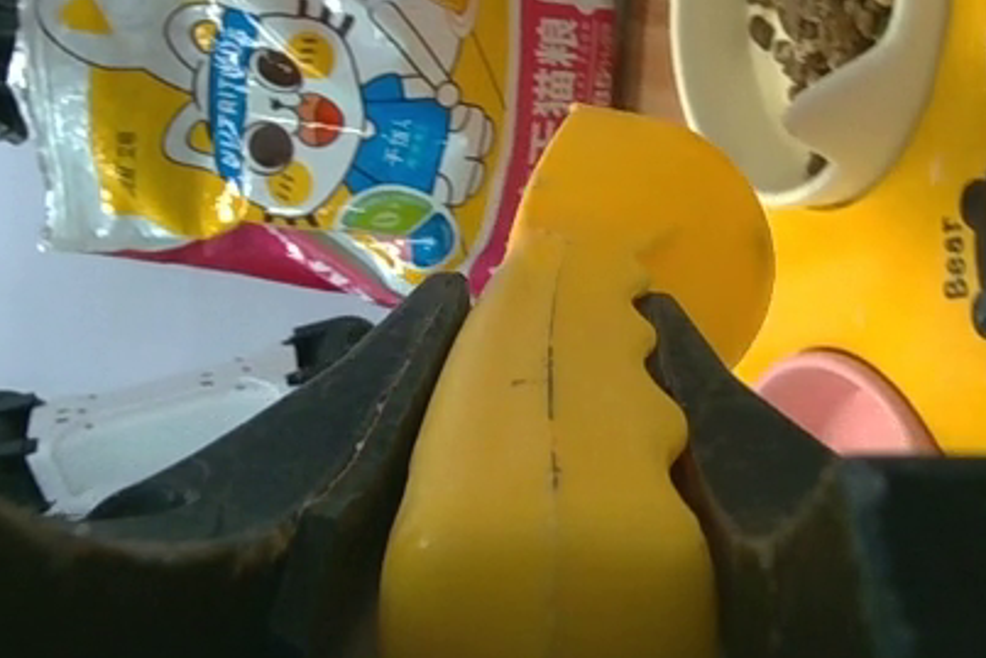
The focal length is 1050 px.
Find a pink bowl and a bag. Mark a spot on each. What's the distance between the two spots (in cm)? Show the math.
Pink bowl: at (820, 387), depth ≈ 30.9 cm
Bag: at (316, 28), depth ≈ 46.5 cm
Offset in the image plane ≈ 22.8 cm
Depth offset = 46.5 − 30.9 = 15.6 cm
Distance = √(offset in the image plane² + depth offset²) = √(22.8² + 15.6²) = 27.6 cm
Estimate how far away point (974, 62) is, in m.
0.25
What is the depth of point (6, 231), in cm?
100.2
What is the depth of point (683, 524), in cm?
6.7
